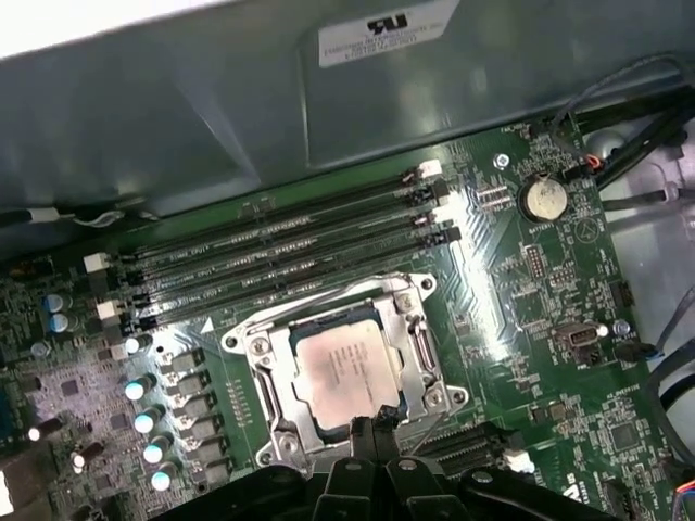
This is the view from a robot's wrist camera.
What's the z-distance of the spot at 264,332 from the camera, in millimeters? approx. 195 millimeters
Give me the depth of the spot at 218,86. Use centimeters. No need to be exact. approx. 10 centimeters
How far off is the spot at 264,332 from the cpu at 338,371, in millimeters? approx. 38 millimeters
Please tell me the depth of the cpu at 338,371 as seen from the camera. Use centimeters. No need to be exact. approx. 19 centimeters
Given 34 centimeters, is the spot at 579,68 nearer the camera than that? yes
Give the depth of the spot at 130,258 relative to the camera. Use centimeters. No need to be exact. approx. 19 centimeters
